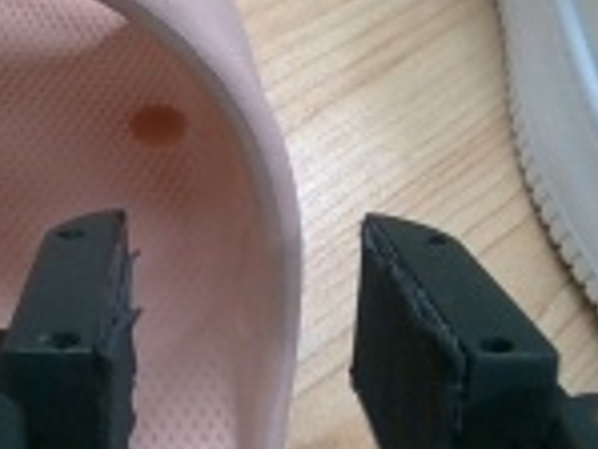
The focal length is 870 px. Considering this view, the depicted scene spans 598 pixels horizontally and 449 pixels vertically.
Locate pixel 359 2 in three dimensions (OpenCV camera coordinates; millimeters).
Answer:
(14, -57, 233)

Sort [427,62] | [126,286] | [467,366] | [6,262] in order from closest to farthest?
[467,366] → [126,286] → [6,262] → [427,62]

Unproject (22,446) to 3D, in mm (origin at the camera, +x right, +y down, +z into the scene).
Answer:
(-23, 18, 68)

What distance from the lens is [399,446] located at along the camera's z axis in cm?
9.6

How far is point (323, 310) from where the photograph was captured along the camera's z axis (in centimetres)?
17.7

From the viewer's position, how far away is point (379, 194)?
200 mm

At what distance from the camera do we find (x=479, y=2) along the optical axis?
250 millimetres

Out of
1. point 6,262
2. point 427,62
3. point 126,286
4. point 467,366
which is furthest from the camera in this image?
point 427,62

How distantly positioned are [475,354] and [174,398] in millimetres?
80

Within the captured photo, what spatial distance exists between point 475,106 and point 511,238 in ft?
0.127

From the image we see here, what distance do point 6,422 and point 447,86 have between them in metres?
0.175

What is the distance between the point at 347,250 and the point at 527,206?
5.1 centimetres

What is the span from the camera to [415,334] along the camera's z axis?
91mm

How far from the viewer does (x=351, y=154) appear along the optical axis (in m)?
0.204

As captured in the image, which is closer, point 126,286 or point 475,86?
point 126,286

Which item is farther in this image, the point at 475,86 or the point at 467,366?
the point at 475,86

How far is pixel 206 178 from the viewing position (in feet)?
0.528

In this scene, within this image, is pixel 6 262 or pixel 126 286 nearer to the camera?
pixel 126 286

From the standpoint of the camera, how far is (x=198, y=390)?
14.9 cm

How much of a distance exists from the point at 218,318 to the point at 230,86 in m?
0.066

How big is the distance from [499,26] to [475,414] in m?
0.184

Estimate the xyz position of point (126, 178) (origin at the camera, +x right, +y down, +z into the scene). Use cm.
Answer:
(-3.2, -0.8, 16.0)

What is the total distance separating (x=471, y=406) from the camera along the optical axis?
3.14 inches
